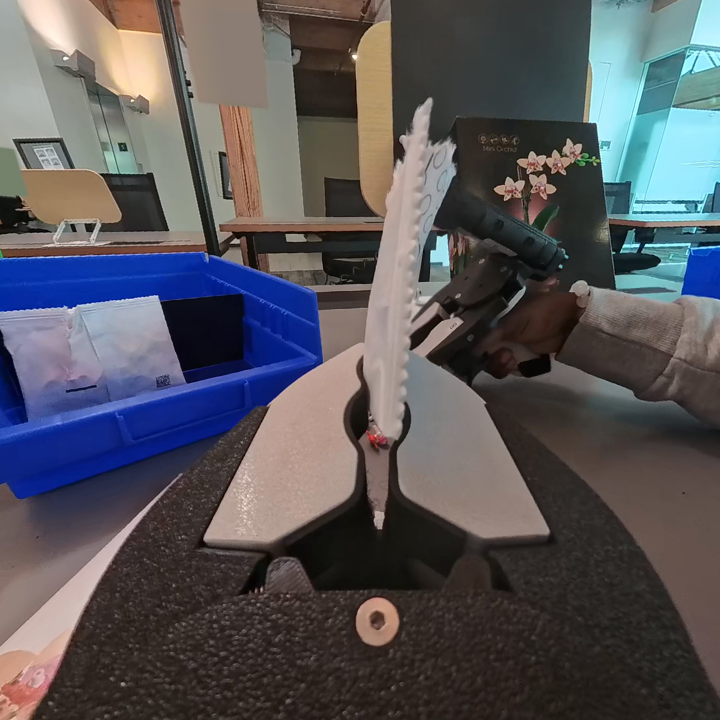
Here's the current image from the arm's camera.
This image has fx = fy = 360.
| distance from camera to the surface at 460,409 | 3.6 inches |
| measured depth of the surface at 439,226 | 10.5 inches |
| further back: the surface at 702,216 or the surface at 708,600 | the surface at 702,216 |
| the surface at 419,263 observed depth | 3.2 inches |
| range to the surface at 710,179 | 182.8 inches |
